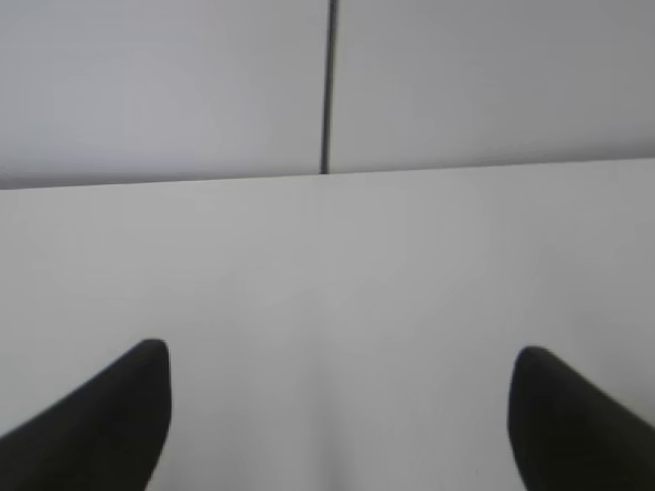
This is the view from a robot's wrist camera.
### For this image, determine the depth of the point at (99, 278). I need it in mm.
431 mm.

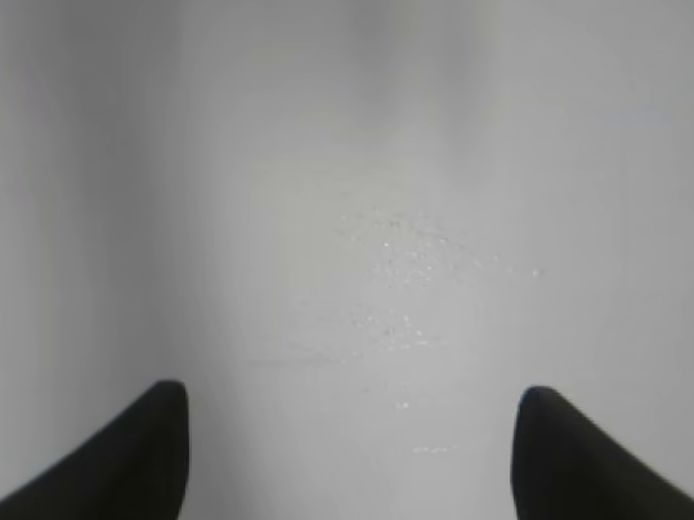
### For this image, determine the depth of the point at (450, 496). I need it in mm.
309 mm.

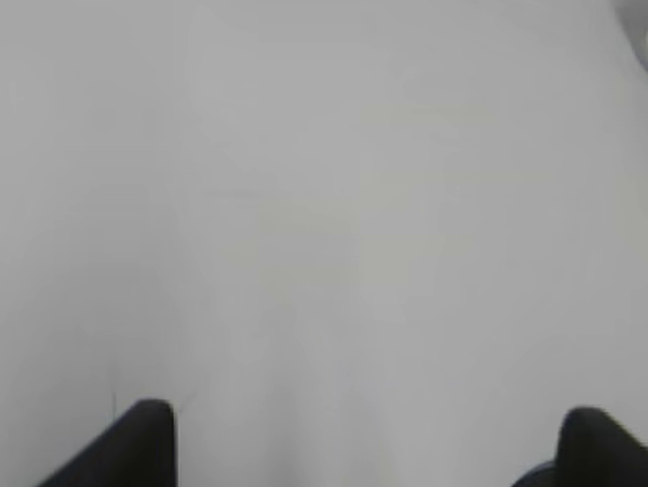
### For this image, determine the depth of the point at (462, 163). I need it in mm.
426 mm.

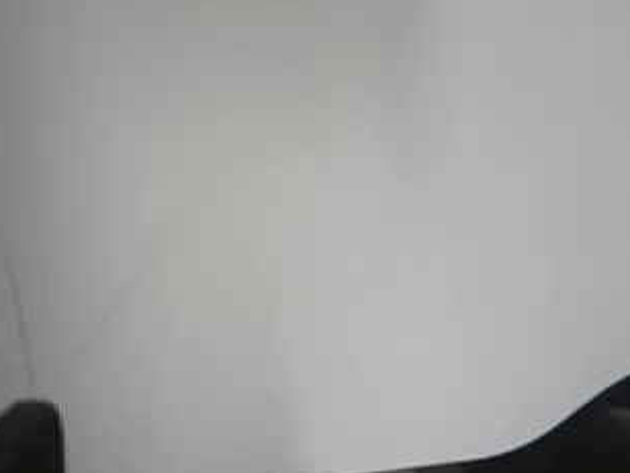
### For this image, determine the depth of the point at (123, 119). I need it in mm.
294 mm.

